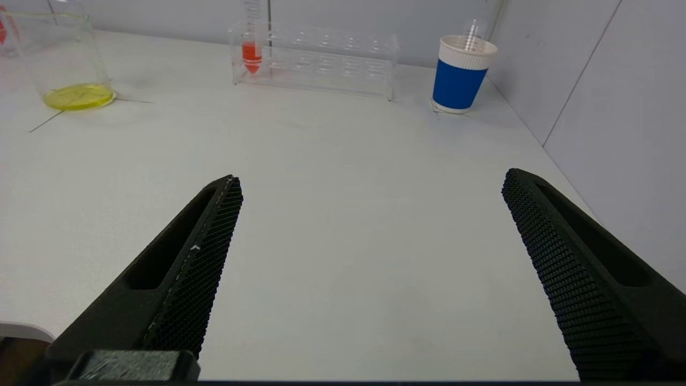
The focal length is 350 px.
**distance camera the point at (635, 29)
Use metres. Digits only.**
0.326

**In this picture, how far from the camera is the point at (502, 212)? Use metres. Digits only.**
0.341

**How far off is the point at (478, 343) from whoever took this picture? Use metres. Digits only.**
0.229

**Please identify which of the point at (17, 73) and the point at (439, 353) is nearest the camera.**
point at (439, 353)

**What's the spatial distance between the point at (502, 212) and the point at (519, 198)? Use metres. Digits only.**
0.246

